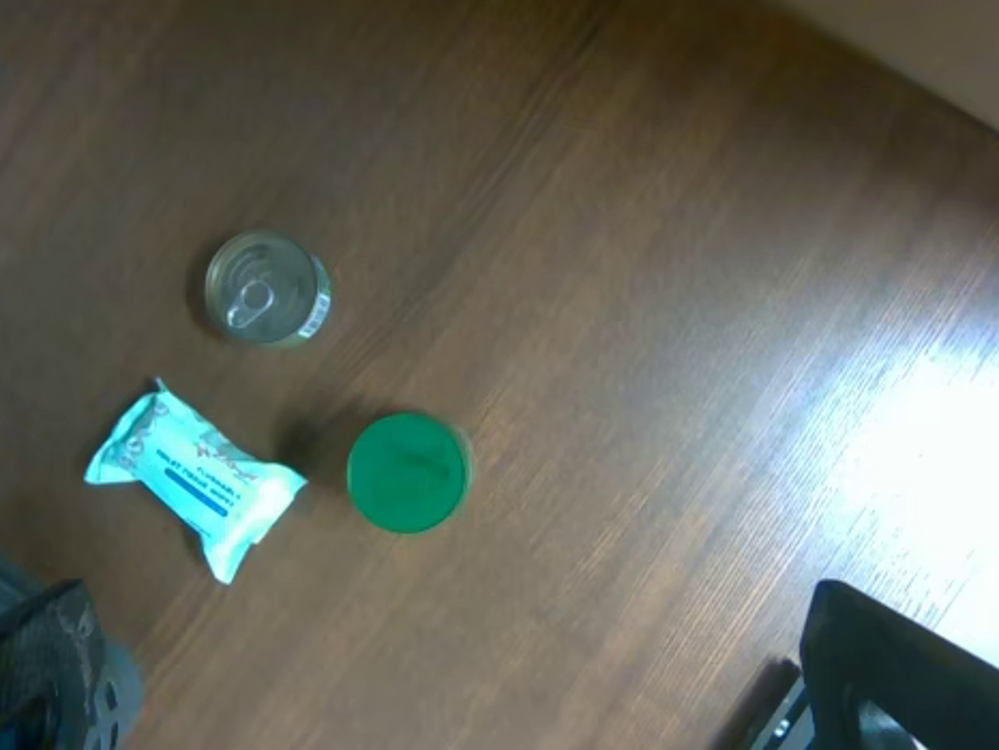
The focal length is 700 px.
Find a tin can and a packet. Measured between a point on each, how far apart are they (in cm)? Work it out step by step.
Tin can: at (269, 286), depth: about 44.7 cm
Packet: at (230, 491), depth: about 43.6 cm
Difference across the image: about 13.2 cm
Depth difference = 44.7 - 43.6 = 1.1 cm
Total distance = sqrt(difference across the image^2 + depth difference^2) = sqrt(13.2^2 + 1.1^2) = 13.2 cm
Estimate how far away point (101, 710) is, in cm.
40.6
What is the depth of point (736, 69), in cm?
46.2
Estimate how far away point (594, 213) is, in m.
0.46
